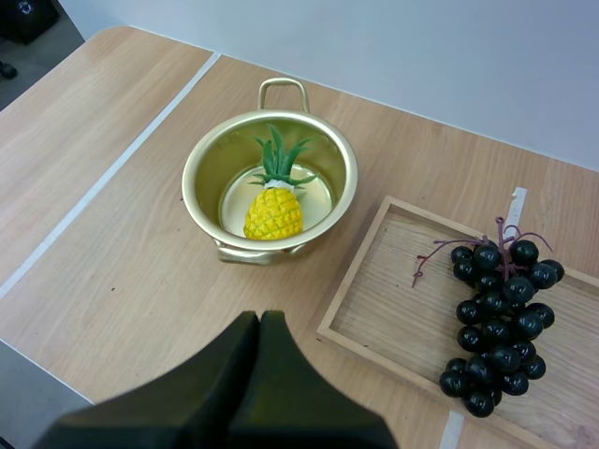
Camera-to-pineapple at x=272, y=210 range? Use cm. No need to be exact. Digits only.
33

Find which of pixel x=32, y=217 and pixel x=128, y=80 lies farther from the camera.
pixel x=128, y=80

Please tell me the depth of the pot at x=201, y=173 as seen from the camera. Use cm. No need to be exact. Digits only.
36

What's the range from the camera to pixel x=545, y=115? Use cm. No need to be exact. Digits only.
38

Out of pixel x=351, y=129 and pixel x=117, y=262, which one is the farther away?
pixel x=351, y=129

